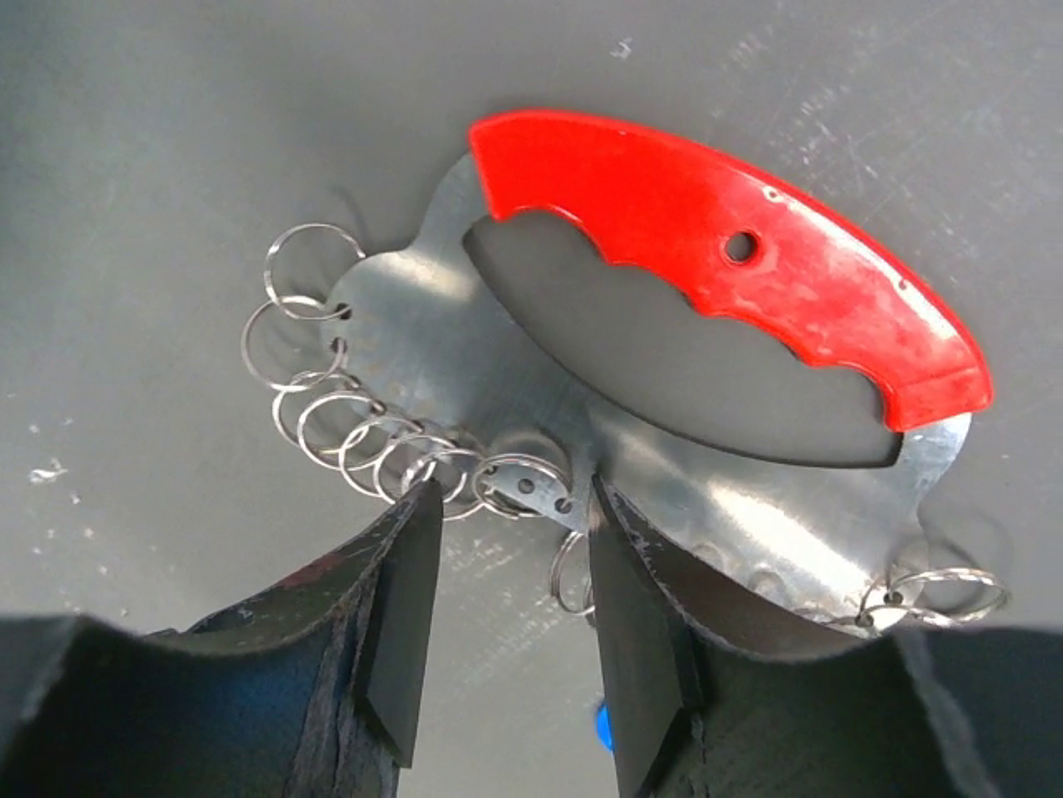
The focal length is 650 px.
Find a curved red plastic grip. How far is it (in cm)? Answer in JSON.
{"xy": [661, 200], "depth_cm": 12.5}
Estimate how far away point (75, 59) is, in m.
0.148
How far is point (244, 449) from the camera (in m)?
0.174
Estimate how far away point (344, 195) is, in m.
0.146
